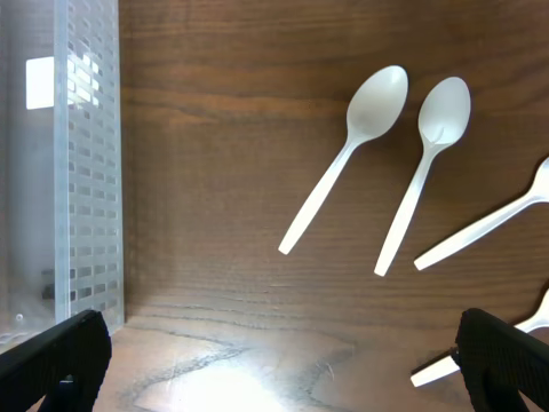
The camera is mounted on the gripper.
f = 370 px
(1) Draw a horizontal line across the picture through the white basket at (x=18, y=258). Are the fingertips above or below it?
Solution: In the picture, the fingertips are below the white basket at (x=18, y=258).
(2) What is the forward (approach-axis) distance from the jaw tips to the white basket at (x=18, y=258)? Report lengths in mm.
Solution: The axial distance from the jaws to the white basket at (x=18, y=258) is 185 millimetres.
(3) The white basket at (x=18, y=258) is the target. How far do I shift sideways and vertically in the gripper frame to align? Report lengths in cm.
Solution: The alignment correction needed for the white basket at (x=18, y=258) in the gripper frame is 21.3 centimetres left and 9.5 centimetres down.
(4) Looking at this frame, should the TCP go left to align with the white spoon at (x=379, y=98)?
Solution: No.
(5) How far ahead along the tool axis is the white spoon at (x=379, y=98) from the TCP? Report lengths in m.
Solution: The along-axis distance from the fingertips to the white spoon at (x=379, y=98) works out to 0.222 metres.
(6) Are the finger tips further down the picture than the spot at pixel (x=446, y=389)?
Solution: No.
